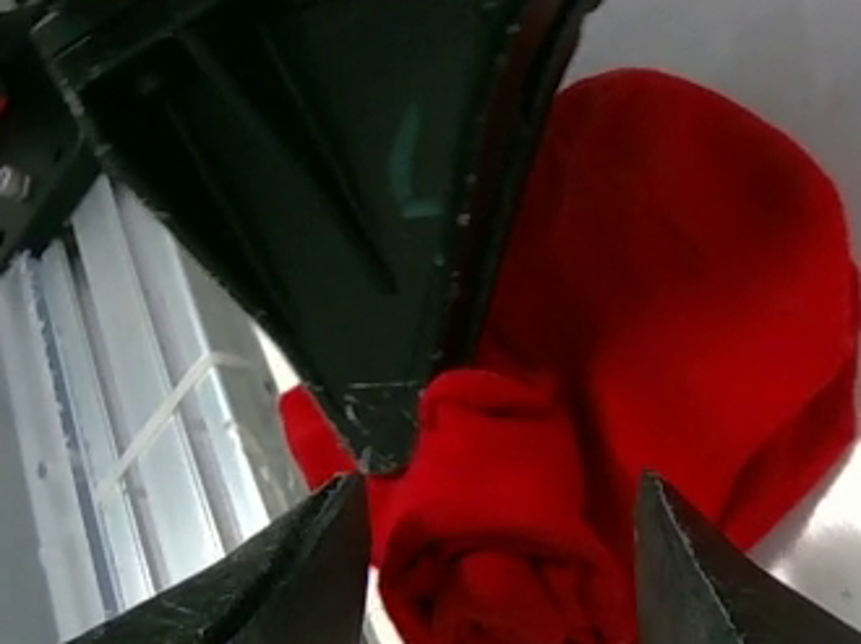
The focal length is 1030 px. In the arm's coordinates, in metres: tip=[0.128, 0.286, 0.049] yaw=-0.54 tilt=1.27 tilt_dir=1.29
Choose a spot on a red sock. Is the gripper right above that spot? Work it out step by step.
Red sock: pixel (512, 577)
Going straight down, the gripper lands at: (507, 505)
Error right in the image ≈ -0.001 m
Error up in the image ≈ -0.010 m
Image right, in the arm's axes = (cos(yaw), sin(yaw)) = (cos(-0.54), sin(-0.54)) = (0.858, -0.514)
Image up, in the arm's axes = (-sin(yaw), cos(yaw)) = (0.514, 0.858)
Move = error right · image right + error up · image up = -0.001 · (0.858, -0.514) + (-0.010) · (0.514, 0.858) = (-0.006, -0.008) m
Goal = tip + move = (0.128, 0.286) + (-0.006, -0.008) = (0.122, 0.278) m
Length of the move = √((-0.006)² + (-0.008)²) = 0.010 m
Lined up (within 0.02 m)? 0.010 < 0.02, so yes
